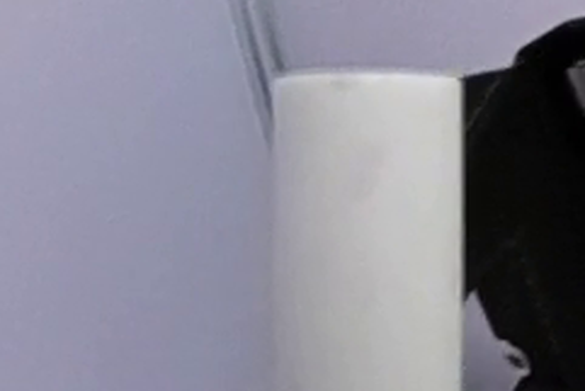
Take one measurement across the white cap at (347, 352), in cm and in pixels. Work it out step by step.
Real size: about 1.4 cm
Endpoints: (276, 352), (461, 354)
Size in pixels = sqrt((461 - 276)^2 + (354 - 352)^2) = 185 px
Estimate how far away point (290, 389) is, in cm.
6.1
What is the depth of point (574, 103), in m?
0.120
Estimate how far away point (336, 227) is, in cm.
5.7
